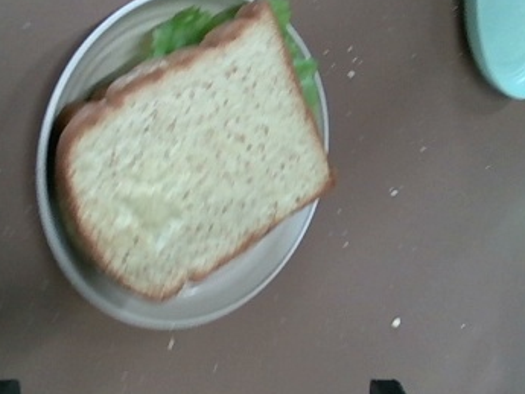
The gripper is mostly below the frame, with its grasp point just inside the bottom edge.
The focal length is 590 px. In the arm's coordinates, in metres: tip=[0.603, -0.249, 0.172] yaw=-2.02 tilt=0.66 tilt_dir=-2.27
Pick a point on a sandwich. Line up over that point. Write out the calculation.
Sandwich: at (197, 151)
Spot straight below the gripper: (6, 227)
Error right in the image ≈ 0.077 m
Error up in the image ≈ 0.039 m
Image right, in the arm's axes = (cos(yaw), sin(yaw)) = (cos(-2.02), sin(-2.02)) = (-0.434, -0.901)
Image up, in the arm's axes = (-sin(yaw), cos(yaw)) = (0.901, -0.434)
Move = error right × image right + error up × image up = 0.077 × (-0.434, -0.901) + 0.039 × (0.901, -0.434) = (0.002, -0.086) m
Goal = tip + move = (0.603, -0.249) + (0.002, -0.086) = (0.605, -0.335) m
Length of the move = √(0.002² + (-0.086)²) = 0.086 m
Lined up before moving (within 0.02 m)? 0.086 ≥ 0.02, so no
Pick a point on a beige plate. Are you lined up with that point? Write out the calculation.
Beige plate: at (113, 44)
Spot straight below the gripper: (6, 227)
Error right in the image ≈ 0.060 m
Error up in the image ≈ 0.090 m
Image right, in the arm's axes = (cos(yaw), sin(yaw)) = (cos(-2.02), sin(-2.02)) = (-0.434, -0.901)
Image up, in the arm's axes = (-sin(yaw), cos(yaw)) = (0.901, -0.434)
Move = error right × image right + error up × image up = 0.060 × (-0.434, -0.901) + 0.090 × (0.901, -0.434) = (0.055, -0.093) m
Goal = tip + move = (0.603, -0.249) + (0.055, -0.093) = (0.658, -0.342) m
Length of the move = √(0.055² + (-0.093)²) = 0.108 m
Lined up (within 0.02 m)? 0.108 ≥ 0.02, so no
